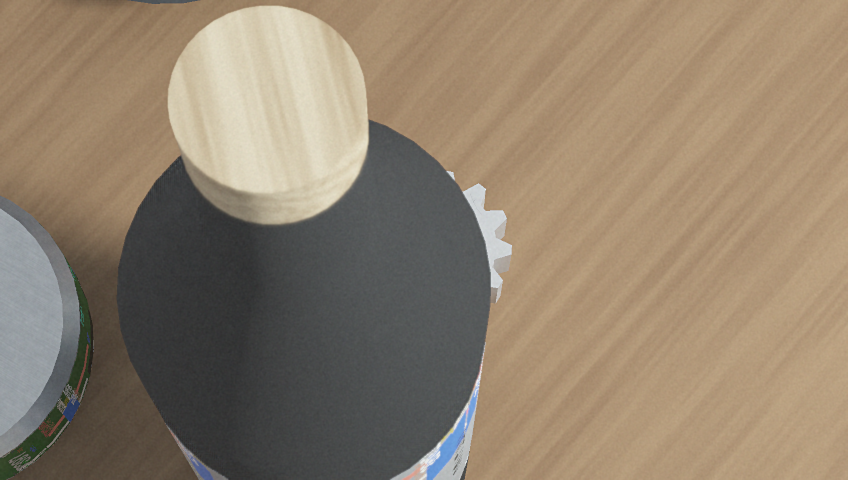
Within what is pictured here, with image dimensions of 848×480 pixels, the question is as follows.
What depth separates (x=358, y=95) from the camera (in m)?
0.327

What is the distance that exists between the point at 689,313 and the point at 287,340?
10.07 inches

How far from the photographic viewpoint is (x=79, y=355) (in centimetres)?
59.6

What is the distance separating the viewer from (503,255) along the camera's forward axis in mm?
613

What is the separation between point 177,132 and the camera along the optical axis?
12.80 inches

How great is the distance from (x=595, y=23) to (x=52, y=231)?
0.570ft

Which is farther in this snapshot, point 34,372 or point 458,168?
point 458,168

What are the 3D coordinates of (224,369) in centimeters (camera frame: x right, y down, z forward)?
(-3.8, 2.4, 40.6)

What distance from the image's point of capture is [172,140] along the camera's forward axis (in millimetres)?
641

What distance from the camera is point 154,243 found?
41.5 centimetres

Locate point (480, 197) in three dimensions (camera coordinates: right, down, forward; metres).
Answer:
(0.016, -0.012, 0.618)

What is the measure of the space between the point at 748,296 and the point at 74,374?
195mm

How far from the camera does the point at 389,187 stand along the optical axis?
398mm

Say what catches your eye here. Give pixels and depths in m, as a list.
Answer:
- bottle (302, 271): 0.368 m

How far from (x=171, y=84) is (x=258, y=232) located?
0.032 m

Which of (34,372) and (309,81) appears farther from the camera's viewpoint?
(34,372)

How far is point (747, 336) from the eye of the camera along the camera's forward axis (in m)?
0.626

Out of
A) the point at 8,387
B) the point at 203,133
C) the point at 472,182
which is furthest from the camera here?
the point at 472,182
